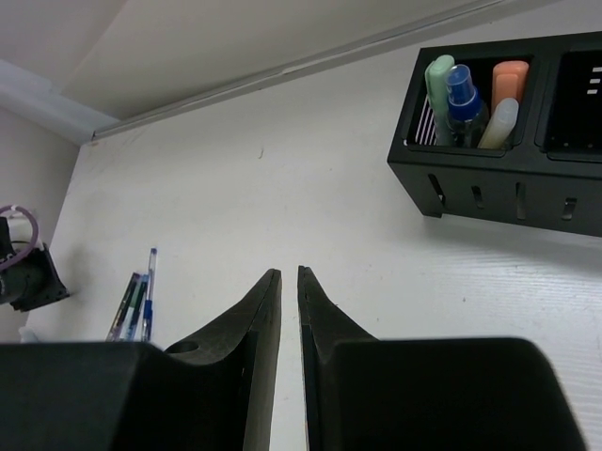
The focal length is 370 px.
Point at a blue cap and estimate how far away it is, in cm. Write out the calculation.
Location: (463, 98)
Opposite edges: (448, 94), (477, 91)
Size in the image = √((477 - 448)² + (94 - 91)²) = 29 px
Actual size ≈ 2.0 cm
Distance = focal length × actual size / size in the image = 370 × 2.0 / 29 = 25.5 cm
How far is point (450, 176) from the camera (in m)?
0.278
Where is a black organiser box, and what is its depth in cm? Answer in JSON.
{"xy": [542, 182], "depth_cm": 24.1}
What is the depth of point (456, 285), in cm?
35.9
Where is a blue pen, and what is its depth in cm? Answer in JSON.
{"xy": [147, 315], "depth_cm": 55.6}
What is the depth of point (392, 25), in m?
0.509
